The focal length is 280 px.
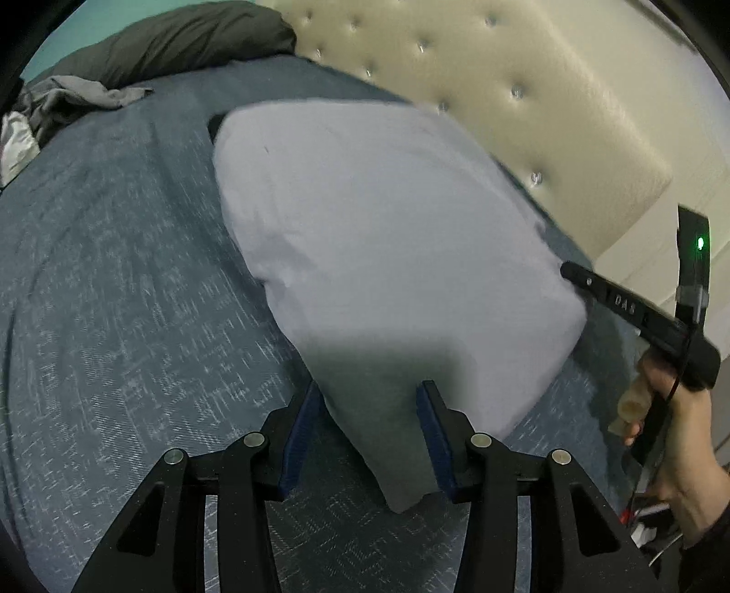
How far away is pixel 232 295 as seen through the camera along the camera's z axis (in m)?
0.17

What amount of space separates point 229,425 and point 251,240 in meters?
0.11

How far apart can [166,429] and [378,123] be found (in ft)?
0.89

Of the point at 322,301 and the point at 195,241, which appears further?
the point at 195,241

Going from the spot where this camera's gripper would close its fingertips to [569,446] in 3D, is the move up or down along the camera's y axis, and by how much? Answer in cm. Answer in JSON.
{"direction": "down", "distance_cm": 6.1}

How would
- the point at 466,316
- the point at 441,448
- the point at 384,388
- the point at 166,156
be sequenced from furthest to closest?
the point at 166,156 → the point at 466,316 → the point at 384,388 → the point at 441,448

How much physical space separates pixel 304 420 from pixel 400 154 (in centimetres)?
19.4

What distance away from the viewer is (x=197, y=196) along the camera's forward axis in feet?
0.67

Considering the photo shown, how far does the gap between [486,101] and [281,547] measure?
1.732 feet

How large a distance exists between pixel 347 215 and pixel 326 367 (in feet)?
0.29

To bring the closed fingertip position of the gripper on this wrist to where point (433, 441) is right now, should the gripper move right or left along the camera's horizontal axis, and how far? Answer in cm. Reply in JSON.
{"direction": "right", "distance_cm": 2.3}

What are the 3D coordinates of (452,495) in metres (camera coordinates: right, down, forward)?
(0.024, 0.050, 0.065)

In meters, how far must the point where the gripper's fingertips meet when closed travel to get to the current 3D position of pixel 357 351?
0.02

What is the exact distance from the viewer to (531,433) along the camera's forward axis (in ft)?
0.50

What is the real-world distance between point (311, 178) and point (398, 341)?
11.6 cm

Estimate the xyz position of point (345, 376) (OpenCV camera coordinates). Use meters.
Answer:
(-0.010, 0.028, 0.129)

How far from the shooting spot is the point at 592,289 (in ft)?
0.55

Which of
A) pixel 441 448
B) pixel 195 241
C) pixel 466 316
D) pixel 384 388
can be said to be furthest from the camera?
pixel 195 241

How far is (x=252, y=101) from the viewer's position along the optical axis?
324mm

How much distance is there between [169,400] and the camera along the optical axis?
123 millimetres

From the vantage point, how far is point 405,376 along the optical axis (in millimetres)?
131

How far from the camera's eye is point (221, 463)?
69mm

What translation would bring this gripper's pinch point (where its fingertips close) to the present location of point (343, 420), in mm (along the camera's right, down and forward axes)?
(-11, 15, -3)

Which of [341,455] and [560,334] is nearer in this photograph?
[341,455]

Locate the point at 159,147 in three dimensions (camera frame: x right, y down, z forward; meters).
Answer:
(-0.253, -0.206, 0.231)

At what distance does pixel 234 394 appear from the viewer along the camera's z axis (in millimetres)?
134

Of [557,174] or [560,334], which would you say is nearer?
[560,334]
